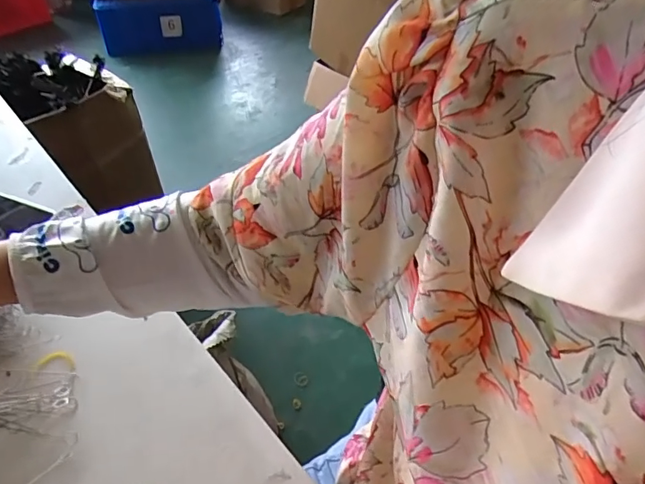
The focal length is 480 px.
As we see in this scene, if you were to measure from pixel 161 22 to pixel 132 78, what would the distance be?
47.6 centimetres

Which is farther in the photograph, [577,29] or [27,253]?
[27,253]

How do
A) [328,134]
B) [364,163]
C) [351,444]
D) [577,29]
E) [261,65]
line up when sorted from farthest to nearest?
1. [261,65]
2. [351,444]
3. [328,134]
4. [364,163]
5. [577,29]

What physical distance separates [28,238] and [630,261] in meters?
0.349

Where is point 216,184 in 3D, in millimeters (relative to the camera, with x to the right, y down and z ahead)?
(-75, -40, 332)

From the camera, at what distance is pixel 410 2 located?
202 millimetres

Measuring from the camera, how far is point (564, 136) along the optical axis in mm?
169

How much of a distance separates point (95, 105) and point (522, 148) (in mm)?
1247

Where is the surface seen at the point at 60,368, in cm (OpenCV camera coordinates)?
(-23.5, 11.3, 42.2)

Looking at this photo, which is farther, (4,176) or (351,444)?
(4,176)

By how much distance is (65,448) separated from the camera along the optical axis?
0.375 meters

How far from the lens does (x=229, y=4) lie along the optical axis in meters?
2.545

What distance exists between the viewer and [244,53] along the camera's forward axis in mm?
2445

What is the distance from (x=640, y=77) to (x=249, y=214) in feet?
0.689

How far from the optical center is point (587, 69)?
0.536ft

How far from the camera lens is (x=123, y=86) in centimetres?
128.9

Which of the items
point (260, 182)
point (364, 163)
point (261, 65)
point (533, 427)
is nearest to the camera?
point (533, 427)

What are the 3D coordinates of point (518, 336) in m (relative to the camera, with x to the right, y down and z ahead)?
(0.076, 0.036, 0.190)

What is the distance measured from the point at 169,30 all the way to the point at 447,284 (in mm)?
2523

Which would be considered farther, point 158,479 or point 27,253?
point 158,479

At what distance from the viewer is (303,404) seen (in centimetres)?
118.3

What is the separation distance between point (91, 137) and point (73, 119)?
0.078 meters

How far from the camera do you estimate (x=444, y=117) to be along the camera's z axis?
0.185 meters
